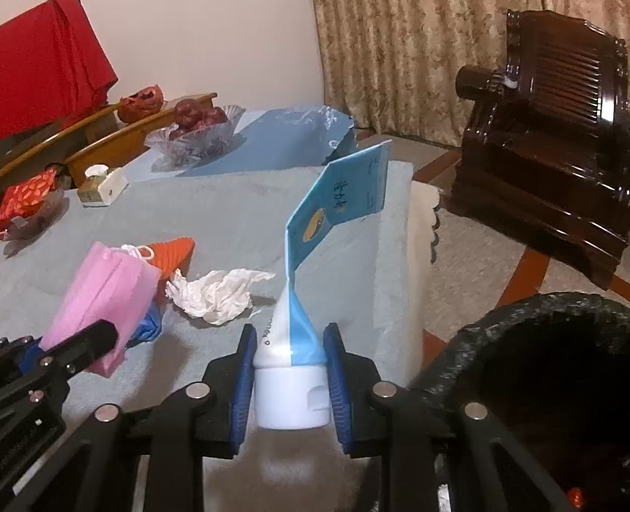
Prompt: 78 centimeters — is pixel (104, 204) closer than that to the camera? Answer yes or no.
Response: yes

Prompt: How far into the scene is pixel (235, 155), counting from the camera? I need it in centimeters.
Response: About 66.9 centimeters from the camera.

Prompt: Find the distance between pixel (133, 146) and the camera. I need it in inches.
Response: I'd say 46.4 inches.

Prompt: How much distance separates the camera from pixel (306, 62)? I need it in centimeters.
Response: 213.7 centimeters from the camera.

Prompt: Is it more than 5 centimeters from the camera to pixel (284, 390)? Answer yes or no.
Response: yes

